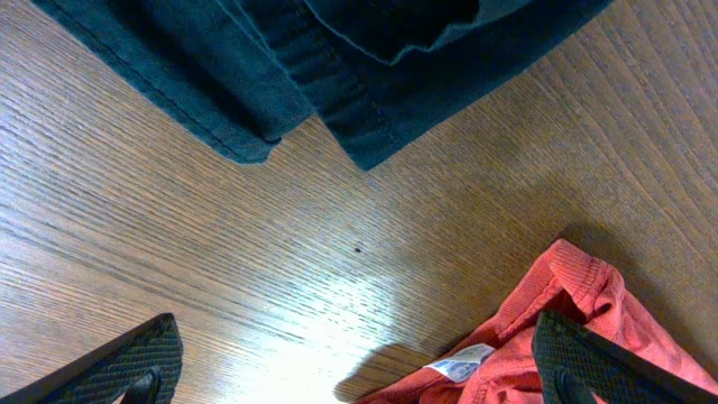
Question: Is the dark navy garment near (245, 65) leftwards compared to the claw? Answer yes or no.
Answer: Yes

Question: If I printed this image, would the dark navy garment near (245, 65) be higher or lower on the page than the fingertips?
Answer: Higher

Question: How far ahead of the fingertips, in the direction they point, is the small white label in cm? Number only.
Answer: 7.2

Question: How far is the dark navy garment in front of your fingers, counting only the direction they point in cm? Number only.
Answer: 2.5

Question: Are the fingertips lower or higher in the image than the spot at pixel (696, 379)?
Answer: Higher

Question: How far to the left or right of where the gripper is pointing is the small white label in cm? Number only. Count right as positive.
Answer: 5.5

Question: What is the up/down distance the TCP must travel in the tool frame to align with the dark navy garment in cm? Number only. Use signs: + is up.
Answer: 6.3

